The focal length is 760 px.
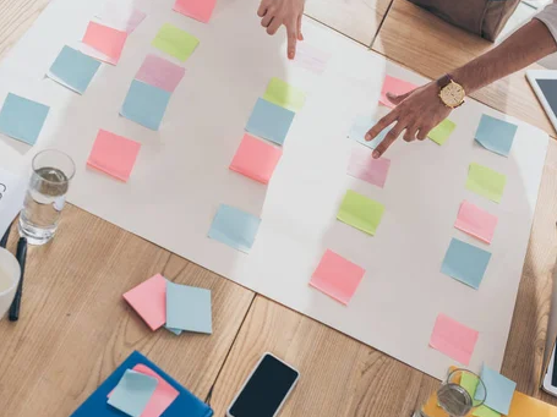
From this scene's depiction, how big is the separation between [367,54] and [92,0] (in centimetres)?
61

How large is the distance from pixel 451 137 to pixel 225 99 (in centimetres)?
50

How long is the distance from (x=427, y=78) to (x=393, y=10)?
209mm

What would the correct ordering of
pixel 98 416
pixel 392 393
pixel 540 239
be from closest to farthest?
pixel 98 416 < pixel 392 393 < pixel 540 239

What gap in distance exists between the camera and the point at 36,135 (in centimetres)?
131

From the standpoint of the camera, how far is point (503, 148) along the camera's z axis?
1666 millimetres

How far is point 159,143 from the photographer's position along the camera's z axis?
1.39 meters

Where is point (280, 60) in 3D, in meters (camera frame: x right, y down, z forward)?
(0.01, -0.31, 1.60)

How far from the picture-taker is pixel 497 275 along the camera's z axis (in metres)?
1.47

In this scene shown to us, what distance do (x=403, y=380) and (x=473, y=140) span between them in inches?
24.2

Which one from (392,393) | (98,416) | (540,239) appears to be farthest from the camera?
(540,239)

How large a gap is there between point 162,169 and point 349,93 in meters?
0.48

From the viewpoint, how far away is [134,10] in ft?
5.10

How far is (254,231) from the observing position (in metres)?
1.34

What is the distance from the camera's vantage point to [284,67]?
1.59m

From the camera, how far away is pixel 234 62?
1.56m

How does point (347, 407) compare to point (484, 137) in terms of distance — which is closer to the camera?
point (347, 407)

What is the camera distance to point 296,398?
1.21 meters

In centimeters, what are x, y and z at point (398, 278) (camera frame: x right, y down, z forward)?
(22, 13, 139)

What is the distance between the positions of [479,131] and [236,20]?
1.91 feet

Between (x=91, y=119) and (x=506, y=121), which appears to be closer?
(x=91, y=119)

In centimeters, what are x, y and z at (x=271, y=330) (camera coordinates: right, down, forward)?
(-1, 20, 126)

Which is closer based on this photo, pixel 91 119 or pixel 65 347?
pixel 65 347
